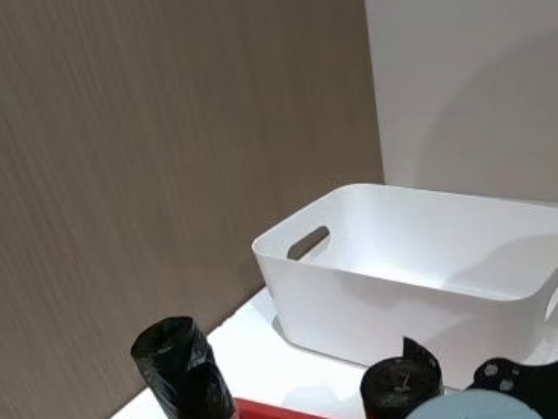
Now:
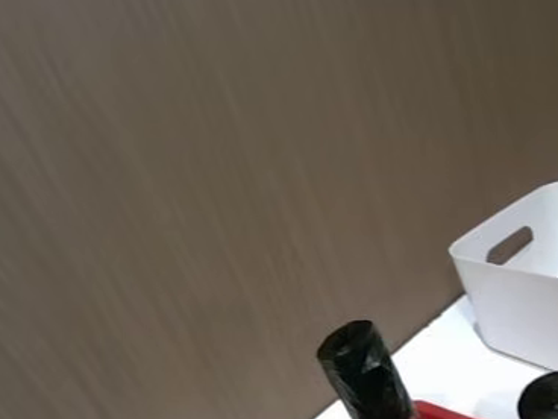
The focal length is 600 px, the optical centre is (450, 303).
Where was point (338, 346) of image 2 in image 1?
[157, 344]
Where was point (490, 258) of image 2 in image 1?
[290, 255]
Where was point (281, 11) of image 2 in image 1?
out of view
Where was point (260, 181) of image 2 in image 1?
[33, 161]
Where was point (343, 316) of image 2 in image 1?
[134, 313]
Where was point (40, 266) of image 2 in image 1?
out of view
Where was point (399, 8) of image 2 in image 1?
out of view
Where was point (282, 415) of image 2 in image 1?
out of view
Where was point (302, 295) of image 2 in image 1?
[83, 291]
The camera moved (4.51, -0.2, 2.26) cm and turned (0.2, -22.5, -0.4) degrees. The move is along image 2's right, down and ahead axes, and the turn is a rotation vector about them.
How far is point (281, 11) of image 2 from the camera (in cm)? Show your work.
Same point in image 1: out of view, so can't triangulate
Depth by eye ≈ 51.3 cm
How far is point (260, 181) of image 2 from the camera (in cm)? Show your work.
Same point in image 1: (33, 161)
Lens distortion: too large to triangulate
Depth by eye ≈ 52.6 cm
